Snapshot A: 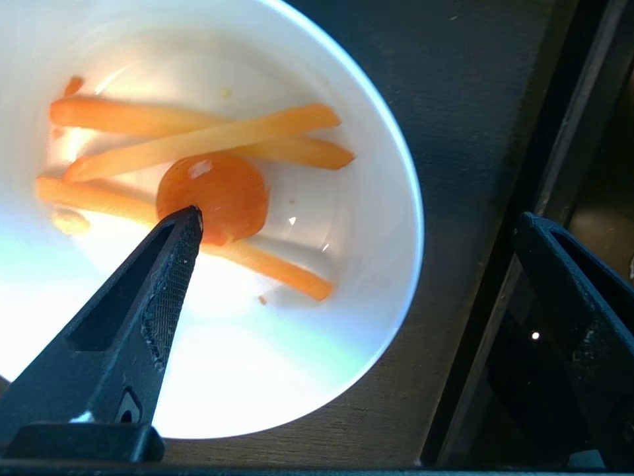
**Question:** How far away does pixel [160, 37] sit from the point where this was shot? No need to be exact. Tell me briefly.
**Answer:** Around 12 cm.

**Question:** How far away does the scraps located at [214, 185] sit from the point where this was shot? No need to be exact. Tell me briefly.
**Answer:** The camera is 13 cm from the scraps located at [214, 185].

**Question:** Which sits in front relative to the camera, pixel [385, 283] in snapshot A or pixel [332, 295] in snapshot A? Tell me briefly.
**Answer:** Going with pixel [385, 283] in snapshot A.

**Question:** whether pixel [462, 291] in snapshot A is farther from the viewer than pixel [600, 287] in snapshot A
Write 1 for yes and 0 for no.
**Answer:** 1

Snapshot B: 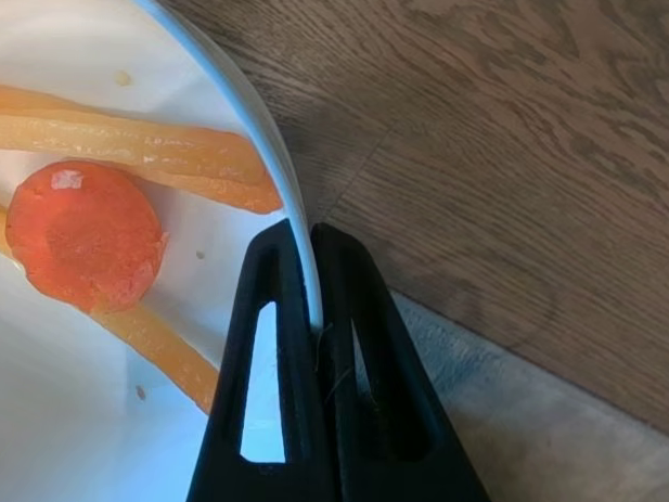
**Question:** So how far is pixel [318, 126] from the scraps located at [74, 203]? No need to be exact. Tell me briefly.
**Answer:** The distance is about 50 cm.

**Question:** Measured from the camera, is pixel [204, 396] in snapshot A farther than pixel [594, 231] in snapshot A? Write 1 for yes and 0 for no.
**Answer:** 0

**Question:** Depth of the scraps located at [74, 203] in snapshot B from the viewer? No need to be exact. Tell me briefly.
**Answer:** About 13 cm.

